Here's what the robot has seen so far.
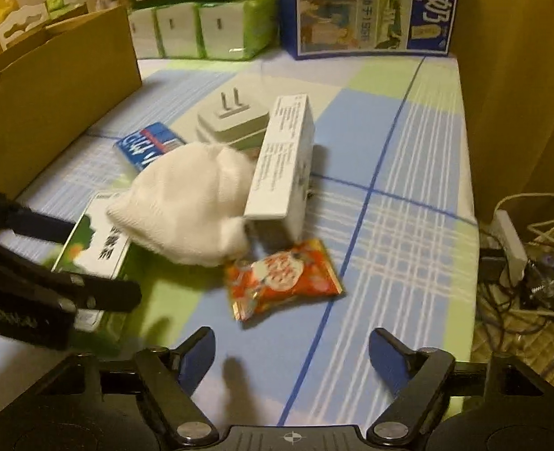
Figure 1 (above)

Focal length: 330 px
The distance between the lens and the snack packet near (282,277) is 194 millimetres.
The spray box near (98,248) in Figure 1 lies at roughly 194 millimetres from the camera.
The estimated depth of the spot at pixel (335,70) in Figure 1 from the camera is 423 millimetres.
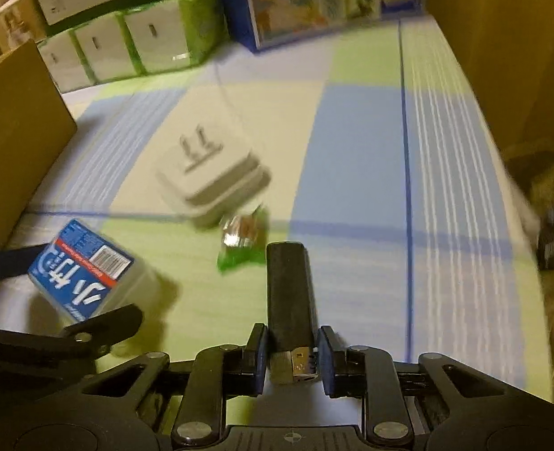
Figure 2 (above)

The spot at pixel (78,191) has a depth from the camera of 268 millimetres.
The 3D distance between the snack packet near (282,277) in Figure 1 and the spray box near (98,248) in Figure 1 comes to 119 millimetres.
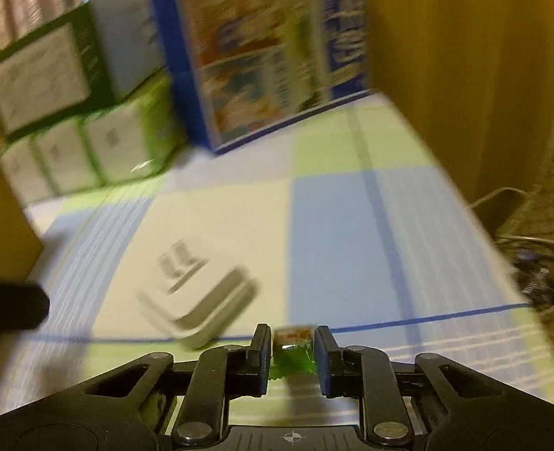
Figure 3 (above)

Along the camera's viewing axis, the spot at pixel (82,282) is 260 millimetres out.
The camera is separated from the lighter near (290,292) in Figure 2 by 168 millimetres.
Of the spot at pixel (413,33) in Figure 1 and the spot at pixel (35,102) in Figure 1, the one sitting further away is the spot at pixel (413,33) in Figure 1.
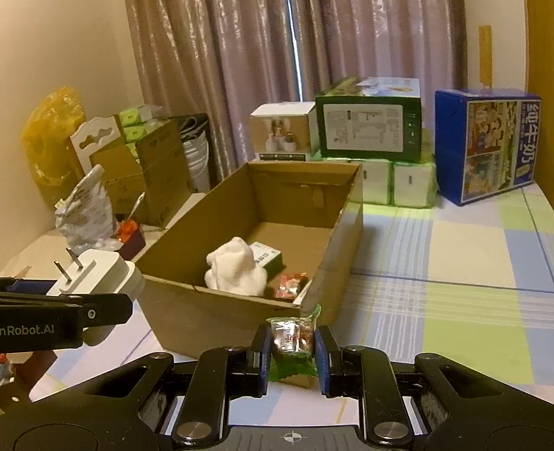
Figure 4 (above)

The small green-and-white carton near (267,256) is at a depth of 517 millimetres.
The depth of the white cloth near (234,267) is 439 millimetres.
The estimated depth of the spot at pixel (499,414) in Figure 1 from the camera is 50 millimetres.
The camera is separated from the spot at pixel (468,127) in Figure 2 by 250 millimetres.
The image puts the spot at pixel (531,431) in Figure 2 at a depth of 42 millimetres.
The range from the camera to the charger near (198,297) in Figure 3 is 192 millimetres.
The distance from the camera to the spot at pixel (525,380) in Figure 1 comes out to 62 millimetres.
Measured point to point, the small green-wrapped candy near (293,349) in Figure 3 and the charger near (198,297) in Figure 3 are 80 millimetres apart.
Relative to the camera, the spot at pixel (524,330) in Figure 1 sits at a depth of 482 millimetres.
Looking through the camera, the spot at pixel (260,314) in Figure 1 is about 195 millimetres away.
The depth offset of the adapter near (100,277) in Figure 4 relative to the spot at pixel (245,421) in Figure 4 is -127 millimetres.
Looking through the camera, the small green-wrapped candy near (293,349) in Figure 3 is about 133 millimetres away.
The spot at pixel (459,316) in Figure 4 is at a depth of 394 millimetres.
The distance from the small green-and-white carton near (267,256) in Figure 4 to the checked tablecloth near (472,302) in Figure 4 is 315 millimetres.
